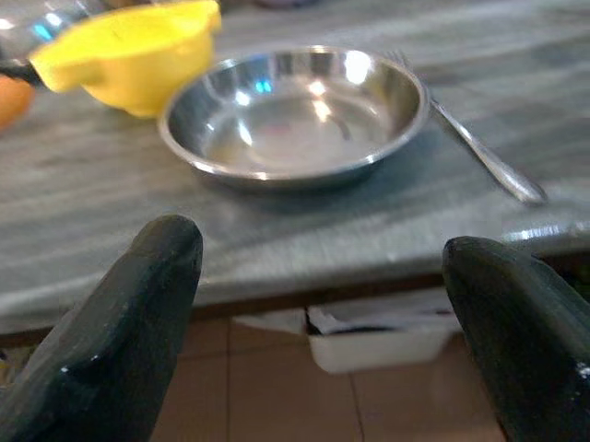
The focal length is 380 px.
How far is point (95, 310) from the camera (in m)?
0.061
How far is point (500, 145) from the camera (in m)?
0.222
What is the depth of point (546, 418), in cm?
6.3
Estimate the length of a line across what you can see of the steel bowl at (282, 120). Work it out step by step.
Real size ≈ 15.7 cm
Endpoints: (163, 136), (428, 101)
Size in the image = √((428 − 163)² + (136 − 101)²) = 267 px
